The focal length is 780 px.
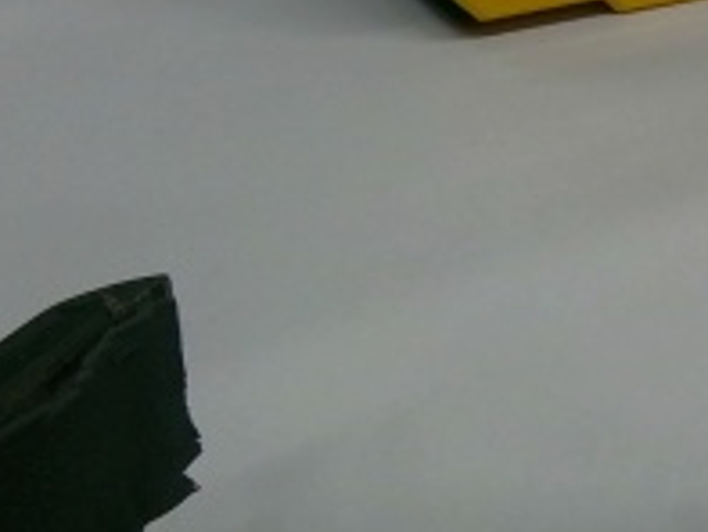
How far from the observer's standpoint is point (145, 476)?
8.3 centimetres

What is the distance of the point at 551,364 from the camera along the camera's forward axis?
0.177 m

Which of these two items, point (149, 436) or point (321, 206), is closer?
point (149, 436)

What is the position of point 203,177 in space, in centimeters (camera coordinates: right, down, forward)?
(-4.3, -2.6, 24.0)

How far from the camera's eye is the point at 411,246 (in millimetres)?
212

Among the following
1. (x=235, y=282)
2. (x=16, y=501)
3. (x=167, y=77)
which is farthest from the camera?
(x=167, y=77)

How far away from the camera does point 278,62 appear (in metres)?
0.294

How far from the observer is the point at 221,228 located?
223 mm

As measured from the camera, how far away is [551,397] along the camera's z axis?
170 mm

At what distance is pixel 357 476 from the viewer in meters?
0.159

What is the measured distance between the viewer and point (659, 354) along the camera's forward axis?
0.177 meters

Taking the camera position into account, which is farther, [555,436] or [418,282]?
[418,282]

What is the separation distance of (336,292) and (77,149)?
0.342 feet

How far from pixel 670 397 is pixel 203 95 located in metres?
0.185

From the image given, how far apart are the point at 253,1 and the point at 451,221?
0.535ft

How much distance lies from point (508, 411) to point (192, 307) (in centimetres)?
8.2

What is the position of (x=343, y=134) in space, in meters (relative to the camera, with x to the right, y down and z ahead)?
(-0.002, -0.042, 0.255)

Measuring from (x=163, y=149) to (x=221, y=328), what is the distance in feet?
0.271

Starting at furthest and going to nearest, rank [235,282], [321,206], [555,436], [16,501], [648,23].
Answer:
[648,23] → [321,206] → [235,282] → [555,436] → [16,501]

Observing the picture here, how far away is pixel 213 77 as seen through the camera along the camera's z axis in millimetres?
286

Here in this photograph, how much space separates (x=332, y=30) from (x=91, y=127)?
10.0cm

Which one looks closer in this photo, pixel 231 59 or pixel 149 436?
pixel 149 436

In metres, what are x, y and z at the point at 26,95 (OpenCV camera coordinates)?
(-0.105, -0.056, 0.281)
